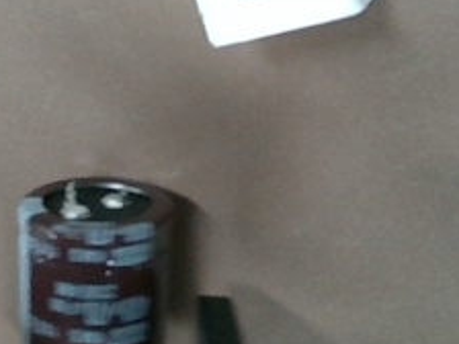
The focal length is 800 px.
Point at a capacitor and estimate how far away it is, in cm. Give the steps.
Pixel: (99, 314)
Opposite edges: (21, 315), (164, 315)
Span in the image = 164 - 21 = 143 px
True span ~ 2.7 cm
Depth = focal length * true span / span in the image = 800 * 2.7 / 143 = 15.1 cm
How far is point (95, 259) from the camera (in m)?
0.14
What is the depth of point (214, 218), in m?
0.17
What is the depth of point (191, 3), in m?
0.16
